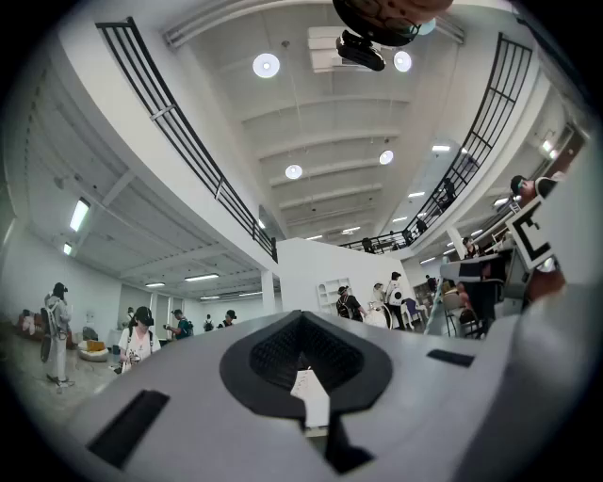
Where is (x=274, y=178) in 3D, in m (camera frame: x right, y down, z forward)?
(-1.245, -2.890, 6.230)

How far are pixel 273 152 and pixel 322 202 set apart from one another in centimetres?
397.4

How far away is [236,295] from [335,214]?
7381 millimetres

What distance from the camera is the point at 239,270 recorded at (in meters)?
4.410

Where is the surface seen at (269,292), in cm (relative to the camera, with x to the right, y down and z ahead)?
(-85.2, 139.7, 367.2)

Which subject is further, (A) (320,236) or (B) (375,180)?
(A) (320,236)

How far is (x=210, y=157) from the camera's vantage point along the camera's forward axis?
2.200 m

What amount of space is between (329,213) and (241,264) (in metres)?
6.412

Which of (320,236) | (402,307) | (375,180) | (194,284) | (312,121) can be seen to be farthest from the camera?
(320,236)

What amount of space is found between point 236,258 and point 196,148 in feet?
8.751

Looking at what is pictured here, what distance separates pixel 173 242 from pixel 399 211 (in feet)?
36.669

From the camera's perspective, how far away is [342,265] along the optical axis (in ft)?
14.974

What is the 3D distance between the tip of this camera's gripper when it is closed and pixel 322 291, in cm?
442.6

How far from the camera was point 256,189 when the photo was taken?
185.14 inches

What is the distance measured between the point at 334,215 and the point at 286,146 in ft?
17.113

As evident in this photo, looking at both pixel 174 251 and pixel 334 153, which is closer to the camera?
pixel 174 251

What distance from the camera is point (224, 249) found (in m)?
2.635

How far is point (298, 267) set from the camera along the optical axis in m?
4.791

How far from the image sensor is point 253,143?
4.548 m

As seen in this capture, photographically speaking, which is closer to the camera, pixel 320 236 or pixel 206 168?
pixel 206 168

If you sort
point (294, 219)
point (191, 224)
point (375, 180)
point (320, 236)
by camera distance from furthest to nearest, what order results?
point (320, 236) → point (294, 219) → point (375, 180) → point (191, 224)

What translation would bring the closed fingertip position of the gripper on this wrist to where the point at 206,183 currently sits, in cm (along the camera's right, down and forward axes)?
(-162.9, -104.2, 197.5)

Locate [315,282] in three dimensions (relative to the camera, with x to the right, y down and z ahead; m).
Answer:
(0.433, 1.353, 4.437)

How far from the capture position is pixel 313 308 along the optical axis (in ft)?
13.333

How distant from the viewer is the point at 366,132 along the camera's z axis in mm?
4619

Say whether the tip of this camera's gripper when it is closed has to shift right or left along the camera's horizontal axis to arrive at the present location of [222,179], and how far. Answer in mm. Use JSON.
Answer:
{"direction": "left", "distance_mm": 1626}

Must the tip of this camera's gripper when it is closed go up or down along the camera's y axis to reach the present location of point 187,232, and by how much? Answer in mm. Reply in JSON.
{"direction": "up", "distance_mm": 196}
